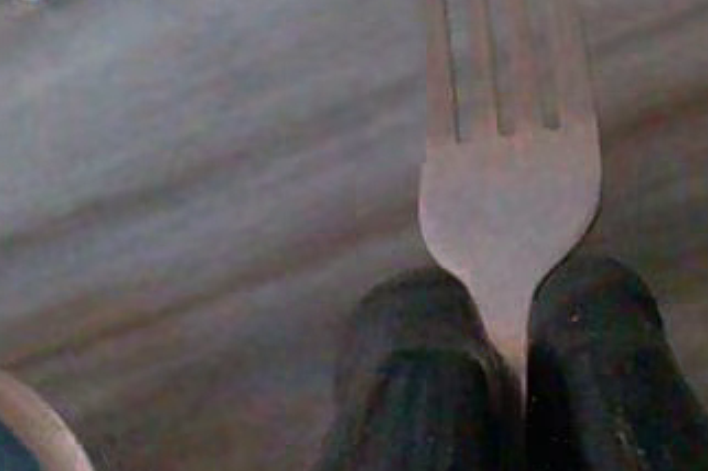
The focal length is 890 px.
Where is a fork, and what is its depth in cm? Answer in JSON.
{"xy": [506, 201], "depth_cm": 11.4}
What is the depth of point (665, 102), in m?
0.119
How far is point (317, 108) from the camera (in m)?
0.154
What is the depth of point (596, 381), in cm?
7.7
